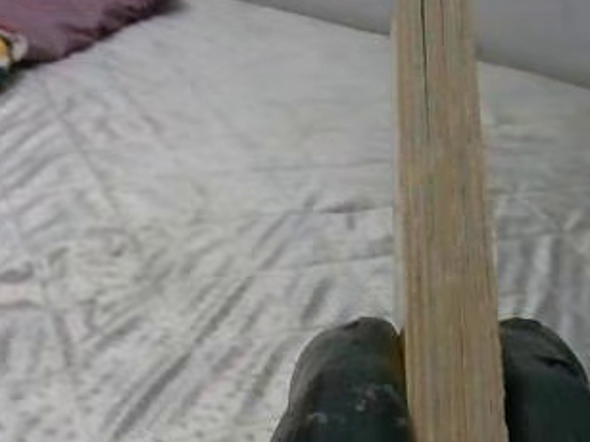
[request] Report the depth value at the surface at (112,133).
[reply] 0.995 meters.
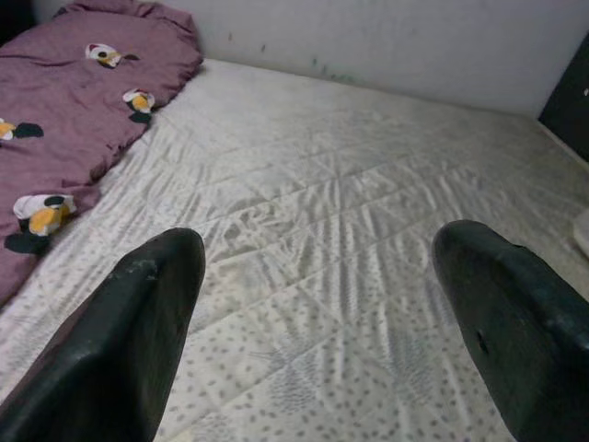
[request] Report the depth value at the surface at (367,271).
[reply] 0.617 meters.
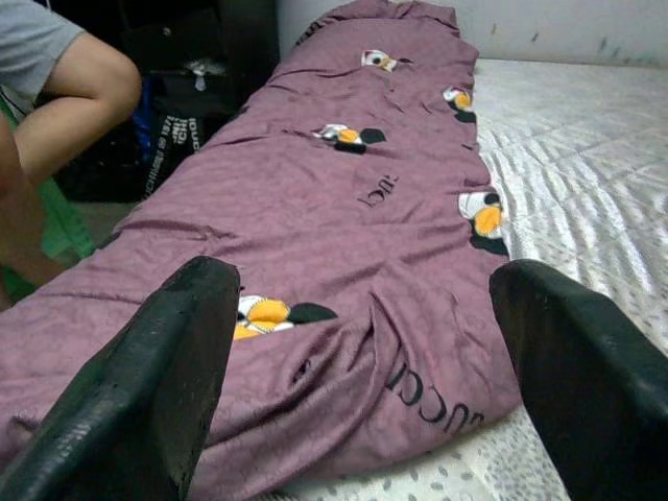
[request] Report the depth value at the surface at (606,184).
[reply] 0.671 meters.
